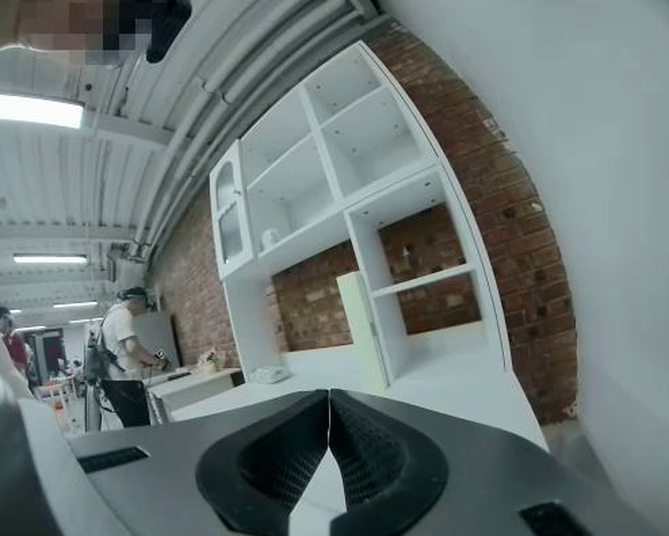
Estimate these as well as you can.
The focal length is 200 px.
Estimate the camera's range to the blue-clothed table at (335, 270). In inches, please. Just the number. no blue-clothed table visible
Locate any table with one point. (446, 379)
